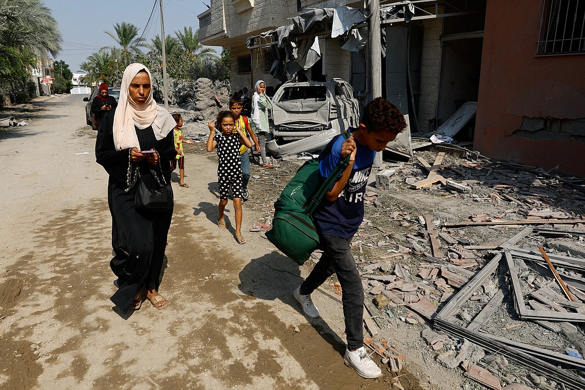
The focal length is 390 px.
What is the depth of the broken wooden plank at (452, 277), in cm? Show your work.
Opposite edges: (440, 268), (466, 282)
Physical size ≈ 29.8 cm
Size in the image = √((466 − 440)² + (282 − 268)²) = 30 px
Distance from the camera = focal length × physical size / size in the image = 390 × 29.8 / 30 = 387.4 cm
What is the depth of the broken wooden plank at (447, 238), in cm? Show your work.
Opposite edges: (438, 232), (456, 244)
Physical size ≈ 26.4 cm
Size in the image = √((456 − 438)² + (244 − 232)²) = 22 px
Distance from the camera = focal length × physical size / size in the image = 390 × 26.4 / 22 = 468.0 cm
